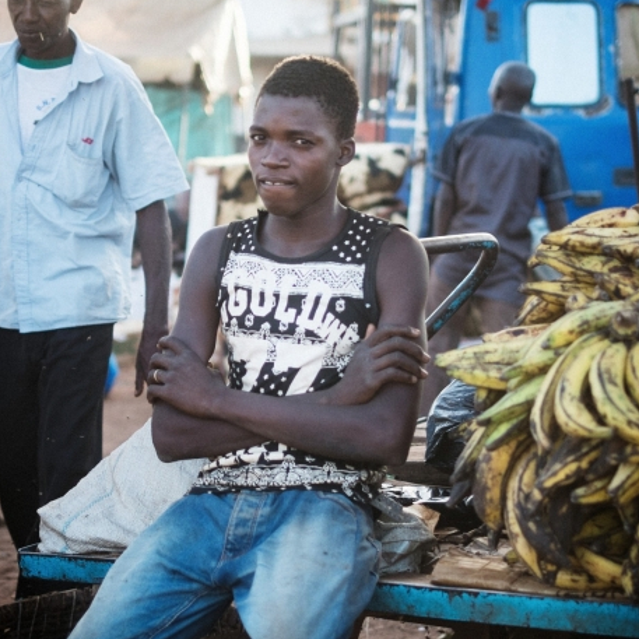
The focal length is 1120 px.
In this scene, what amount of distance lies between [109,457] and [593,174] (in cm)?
595

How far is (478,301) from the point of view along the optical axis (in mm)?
6640

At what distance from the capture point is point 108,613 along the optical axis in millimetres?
2277

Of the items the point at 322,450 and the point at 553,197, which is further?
the point at 553,197

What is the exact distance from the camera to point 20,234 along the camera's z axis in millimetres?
3791

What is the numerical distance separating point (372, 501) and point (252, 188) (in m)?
7.22

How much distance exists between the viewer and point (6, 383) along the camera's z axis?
3.83 m

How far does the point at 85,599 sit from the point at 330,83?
156 centimetres

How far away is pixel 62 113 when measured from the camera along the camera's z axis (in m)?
3.84

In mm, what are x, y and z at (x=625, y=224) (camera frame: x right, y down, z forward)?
(753, -234, 2745)

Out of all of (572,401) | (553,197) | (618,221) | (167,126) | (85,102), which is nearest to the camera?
(572,401)

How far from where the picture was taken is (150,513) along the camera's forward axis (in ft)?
8.96

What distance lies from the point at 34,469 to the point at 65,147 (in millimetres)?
1116

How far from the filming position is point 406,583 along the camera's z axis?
7.75ft

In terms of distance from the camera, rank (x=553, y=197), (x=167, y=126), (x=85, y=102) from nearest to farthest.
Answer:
(x=85, y=102) → (x=553, y=197) → (x=167, y=126)

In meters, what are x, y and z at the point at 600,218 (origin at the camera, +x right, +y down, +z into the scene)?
(0.71, -0.25, 2.81)

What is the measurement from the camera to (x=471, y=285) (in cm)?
337

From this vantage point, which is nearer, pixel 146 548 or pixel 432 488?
pixel 146 548

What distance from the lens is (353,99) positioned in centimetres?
269

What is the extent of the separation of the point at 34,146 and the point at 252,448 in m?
1.78

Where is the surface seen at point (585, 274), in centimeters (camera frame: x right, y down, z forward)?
(64, -11, 267)

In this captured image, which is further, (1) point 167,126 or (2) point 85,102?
(1) point 167,126

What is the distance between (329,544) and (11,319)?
190 cm
